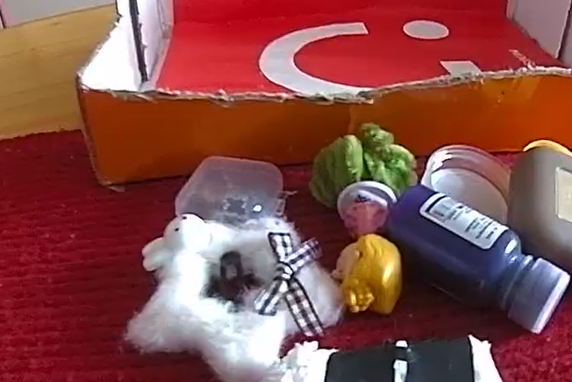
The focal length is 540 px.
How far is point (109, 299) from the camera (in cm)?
16.6
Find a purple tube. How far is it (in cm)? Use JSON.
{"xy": [450, 243], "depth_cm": 15.8}
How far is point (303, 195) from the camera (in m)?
0.210
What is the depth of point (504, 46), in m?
0.347
